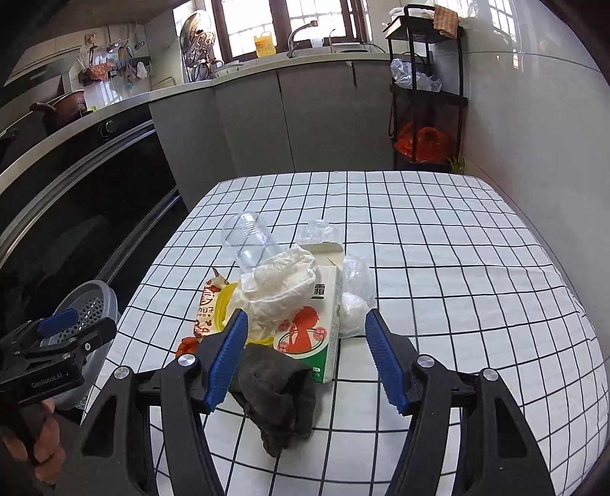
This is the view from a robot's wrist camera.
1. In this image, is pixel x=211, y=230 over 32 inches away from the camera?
No
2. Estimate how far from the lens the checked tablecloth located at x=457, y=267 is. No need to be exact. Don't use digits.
Ten inches
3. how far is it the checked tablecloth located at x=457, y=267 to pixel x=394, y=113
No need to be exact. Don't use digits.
Thirty-seven inches
